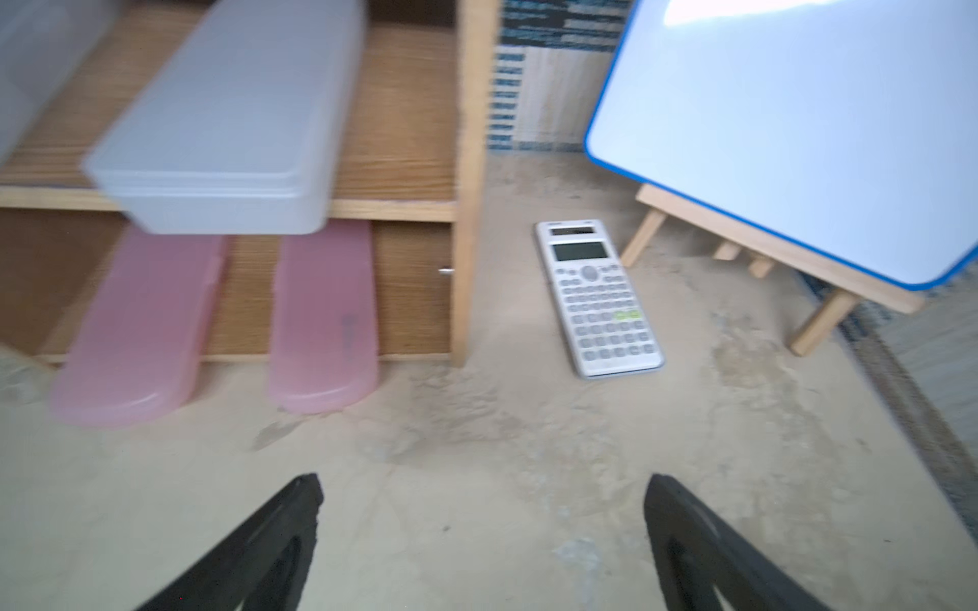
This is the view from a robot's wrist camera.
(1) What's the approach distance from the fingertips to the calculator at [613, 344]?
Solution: Around 202 millimeters to go.
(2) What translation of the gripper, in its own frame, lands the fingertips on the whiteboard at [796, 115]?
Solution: Move the gripper 237 millimeters to the right, 91 millimeters up and 234 millimeters forward.
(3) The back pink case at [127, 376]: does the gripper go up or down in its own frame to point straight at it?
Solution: Shift down.
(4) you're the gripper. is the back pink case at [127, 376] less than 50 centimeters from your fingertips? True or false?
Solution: true
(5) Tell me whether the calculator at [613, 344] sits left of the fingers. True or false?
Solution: false
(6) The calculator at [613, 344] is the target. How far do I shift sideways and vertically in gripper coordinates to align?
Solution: To center the calculator at [613, 344] on the tool axis, the gripper moves 115 millimeters to the right and 82 millimeters down.
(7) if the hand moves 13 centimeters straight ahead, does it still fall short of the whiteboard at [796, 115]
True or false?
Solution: true
